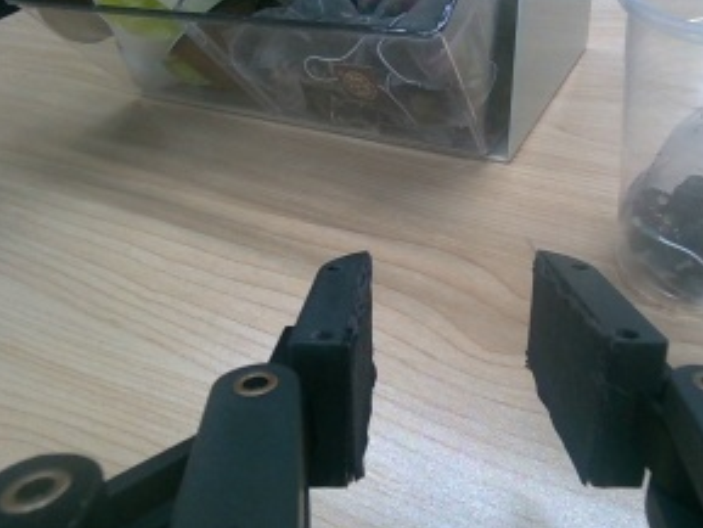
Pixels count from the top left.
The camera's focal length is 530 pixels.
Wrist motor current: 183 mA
> Which one is closer up, the point at pixel [696, 222] or point [220, 110]?
point at pixel [696, 222]
> Which is farther away in this picture, point [575, 492] or point [599, 239]?
point [599, 239]
> Checking: how far is point [96, 290] from my camera right now (m)? Number only.
0.232
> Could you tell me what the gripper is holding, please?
Nothing; its jaws are empty.
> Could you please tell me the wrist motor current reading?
183 mA
> How far does point [616, 25] lie from the point of view of this shot (m)? Number only.
0.310
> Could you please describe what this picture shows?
A black two-jawed gripper is open above a pale wood-grain surface, with a clear-sided container of packets behind it and a clear plastic cup with dark contents on the right.
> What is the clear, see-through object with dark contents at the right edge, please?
A plastic cup
